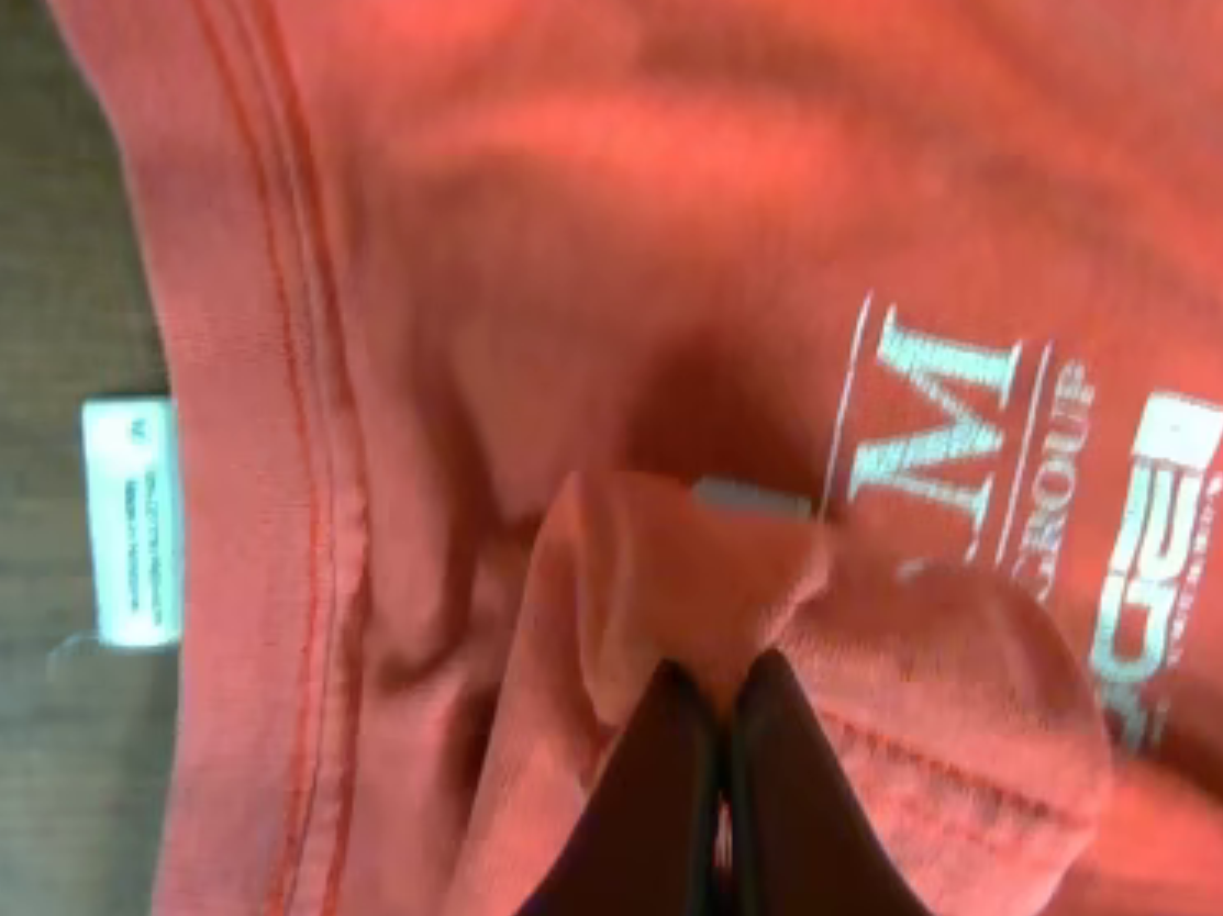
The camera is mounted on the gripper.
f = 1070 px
Depth of the white size label seen at <126, 423> from the viewer (centimetres)? No need to be exact. Spell it out.
fifteen centimetres
Length of the white size label seen at <126, 423> (centimetres)? No need to be exact. Spell it out.
four centimetres
